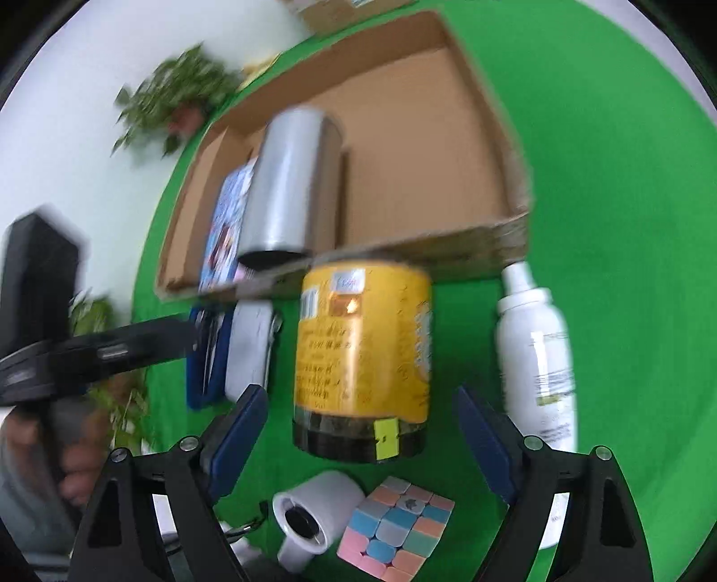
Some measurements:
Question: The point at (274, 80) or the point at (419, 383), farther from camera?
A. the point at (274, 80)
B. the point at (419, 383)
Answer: A

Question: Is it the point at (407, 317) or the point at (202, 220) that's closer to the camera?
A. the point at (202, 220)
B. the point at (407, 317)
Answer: B

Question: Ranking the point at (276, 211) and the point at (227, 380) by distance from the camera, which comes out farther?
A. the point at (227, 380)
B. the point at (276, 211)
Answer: A

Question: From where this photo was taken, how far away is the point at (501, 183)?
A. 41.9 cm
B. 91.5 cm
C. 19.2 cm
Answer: C

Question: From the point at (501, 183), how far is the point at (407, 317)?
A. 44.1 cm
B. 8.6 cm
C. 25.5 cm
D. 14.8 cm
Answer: D

